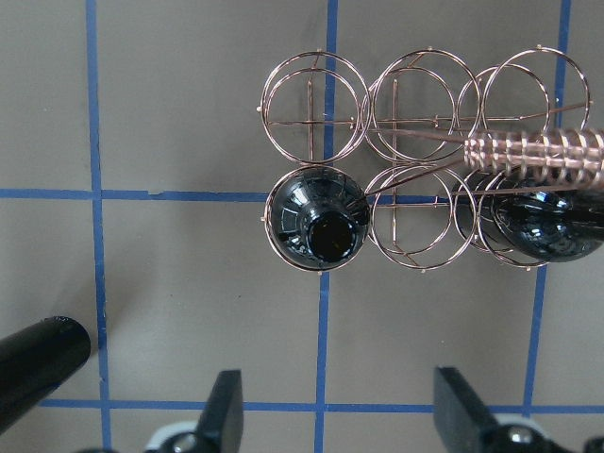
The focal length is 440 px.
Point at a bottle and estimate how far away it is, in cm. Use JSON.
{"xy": [326, 209], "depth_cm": 21.4}
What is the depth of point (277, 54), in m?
0.445
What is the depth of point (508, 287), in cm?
48.2
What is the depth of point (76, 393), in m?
0.493
